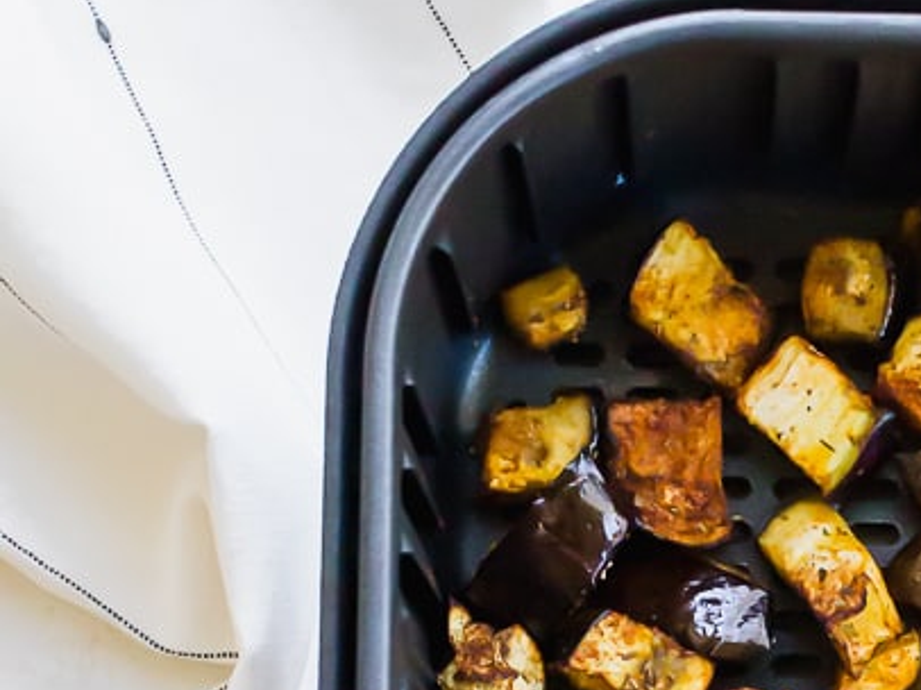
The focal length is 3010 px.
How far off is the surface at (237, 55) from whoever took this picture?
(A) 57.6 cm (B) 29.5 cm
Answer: (A)
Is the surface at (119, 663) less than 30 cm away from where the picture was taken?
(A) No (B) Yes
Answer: (A)
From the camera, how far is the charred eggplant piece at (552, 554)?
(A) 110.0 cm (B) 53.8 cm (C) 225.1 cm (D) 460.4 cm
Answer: (B)
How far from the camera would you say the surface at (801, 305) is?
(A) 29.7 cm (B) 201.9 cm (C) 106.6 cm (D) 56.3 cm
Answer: (D)
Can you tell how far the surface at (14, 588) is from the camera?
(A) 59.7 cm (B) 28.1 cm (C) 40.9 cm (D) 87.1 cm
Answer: (A)
